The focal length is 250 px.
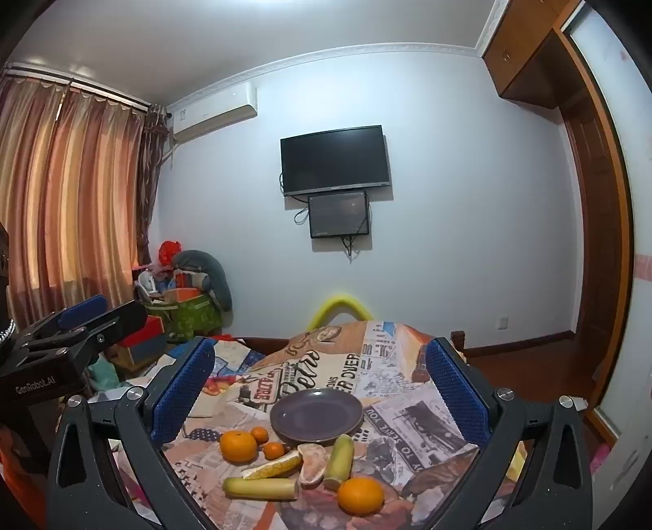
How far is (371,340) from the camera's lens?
83.4cm

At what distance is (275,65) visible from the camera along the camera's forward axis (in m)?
1.598

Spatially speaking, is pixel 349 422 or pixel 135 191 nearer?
pixel 349 422

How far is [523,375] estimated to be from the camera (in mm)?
1181

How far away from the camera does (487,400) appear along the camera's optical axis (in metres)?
0.065

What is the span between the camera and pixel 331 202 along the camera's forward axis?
5.289 feet

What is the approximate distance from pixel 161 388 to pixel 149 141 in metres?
2.555

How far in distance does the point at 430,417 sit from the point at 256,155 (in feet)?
6.326

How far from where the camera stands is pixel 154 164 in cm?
183.5

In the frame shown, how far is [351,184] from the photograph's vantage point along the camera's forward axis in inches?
61.82

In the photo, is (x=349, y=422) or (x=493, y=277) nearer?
(x=349, y=422)

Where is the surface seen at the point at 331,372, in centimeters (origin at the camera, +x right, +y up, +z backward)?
(3.5, -29.2, -68.0)

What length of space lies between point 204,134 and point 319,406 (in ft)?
7.425

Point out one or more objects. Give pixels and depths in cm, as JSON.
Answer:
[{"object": "newspaper-print cloth", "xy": [412, 412], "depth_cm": 44.9}, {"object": "empty dark purple plate", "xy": [317, 415], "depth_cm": 47.9}]

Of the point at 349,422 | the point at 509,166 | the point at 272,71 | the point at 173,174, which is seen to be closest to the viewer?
the point at 349,422

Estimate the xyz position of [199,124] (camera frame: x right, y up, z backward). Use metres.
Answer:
(-1.019, 1.251, -1.720)

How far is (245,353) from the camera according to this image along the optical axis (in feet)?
3.886

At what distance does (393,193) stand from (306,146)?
67.8 centimetres
